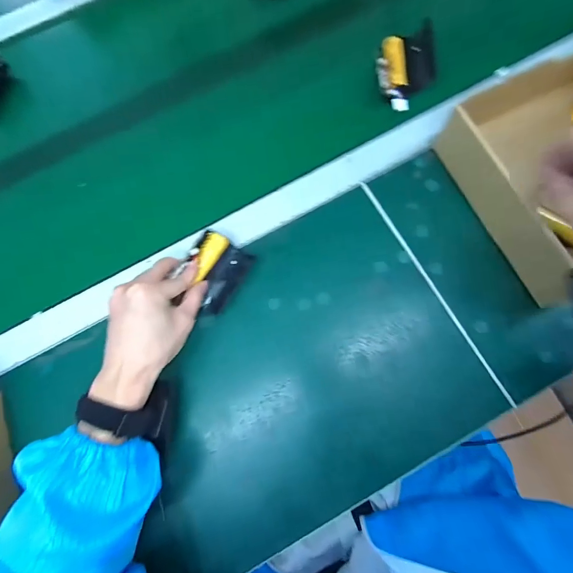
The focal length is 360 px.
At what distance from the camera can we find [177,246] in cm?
41.7

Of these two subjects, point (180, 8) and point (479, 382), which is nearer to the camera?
point (479, 382)

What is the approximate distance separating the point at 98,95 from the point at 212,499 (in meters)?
0.593

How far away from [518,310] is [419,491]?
0.233 m

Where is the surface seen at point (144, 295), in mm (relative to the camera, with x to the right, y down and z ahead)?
(-122, 8, 310)

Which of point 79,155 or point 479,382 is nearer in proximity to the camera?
point 479,382

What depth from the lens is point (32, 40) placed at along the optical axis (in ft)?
1.613

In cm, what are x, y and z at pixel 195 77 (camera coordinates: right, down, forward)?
(-12.9, -29.8, 51.3)

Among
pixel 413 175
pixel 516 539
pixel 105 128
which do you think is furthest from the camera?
pixel 105 128

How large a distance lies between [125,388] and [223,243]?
0.177 metres

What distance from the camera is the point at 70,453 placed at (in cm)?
27.5

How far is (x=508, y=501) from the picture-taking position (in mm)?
315

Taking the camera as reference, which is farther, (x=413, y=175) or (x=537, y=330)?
(x=413, y=175)

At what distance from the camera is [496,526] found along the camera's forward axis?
11.25 inches

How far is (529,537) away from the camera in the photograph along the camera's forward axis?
10.22 inches

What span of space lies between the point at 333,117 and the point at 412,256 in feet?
0.774

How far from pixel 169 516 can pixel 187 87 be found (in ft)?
1.765

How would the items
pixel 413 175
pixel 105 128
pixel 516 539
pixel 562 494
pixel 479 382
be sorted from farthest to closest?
pixel 562 494 > pixel 105 128 > pixel 413 175 > pixel 479 382 > pixel 516 539

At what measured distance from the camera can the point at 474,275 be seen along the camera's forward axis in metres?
0.420

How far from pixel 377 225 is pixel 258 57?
0.975 feet

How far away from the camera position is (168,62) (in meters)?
0.577

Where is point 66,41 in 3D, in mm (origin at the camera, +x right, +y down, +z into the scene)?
(-314, -349, 514)

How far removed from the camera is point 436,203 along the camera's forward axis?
0.426 metres
